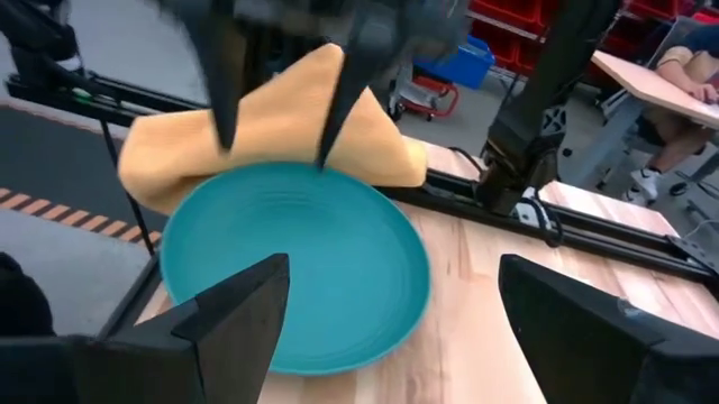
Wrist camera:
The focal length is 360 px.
Are my finger tips less than 20 centimetres off from the teal plate at pixel (x=271, y=208)? (yes/no)
Answer:
no
